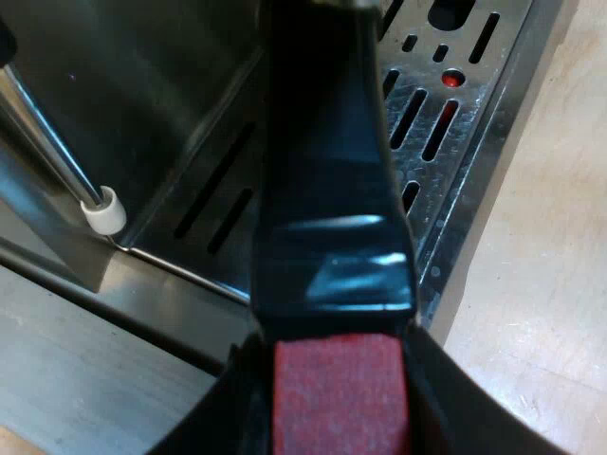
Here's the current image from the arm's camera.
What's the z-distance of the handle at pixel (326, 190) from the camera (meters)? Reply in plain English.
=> The handle at pixel (326, 190) has a depth from the camera of 0.096 m.
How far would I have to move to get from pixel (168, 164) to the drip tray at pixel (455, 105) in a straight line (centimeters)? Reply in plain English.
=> The distance of pixel (168, 164) from the drip tray at pixel (455, 105) is about 13.5 cm.
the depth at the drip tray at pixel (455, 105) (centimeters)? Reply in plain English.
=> The z-distance from the camera to the drip tray at pixel (455, 105) is 27.1 cm.
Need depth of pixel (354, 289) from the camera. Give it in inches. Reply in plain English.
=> Pixel (354, 289) has a depth from the camera of 3.4 in.
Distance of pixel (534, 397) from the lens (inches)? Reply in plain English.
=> Measured from the camera, pixel (534, 397) is 10.2 in away.
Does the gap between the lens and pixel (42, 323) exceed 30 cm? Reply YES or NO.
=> NO
